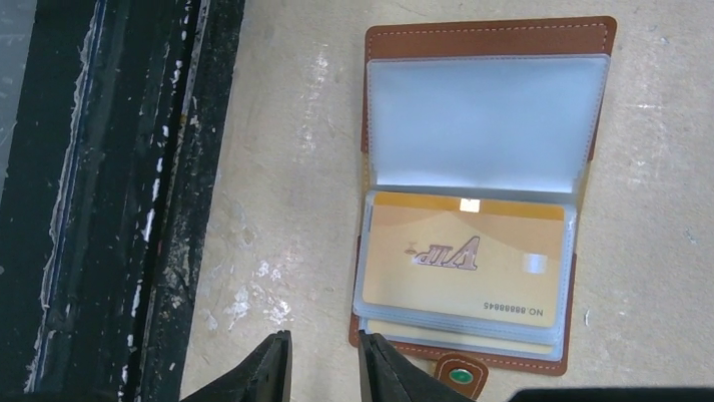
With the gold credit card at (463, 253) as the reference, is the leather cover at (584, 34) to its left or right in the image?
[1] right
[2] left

1

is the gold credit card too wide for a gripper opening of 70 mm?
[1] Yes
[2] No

2

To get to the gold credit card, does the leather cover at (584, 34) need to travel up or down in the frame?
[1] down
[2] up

1

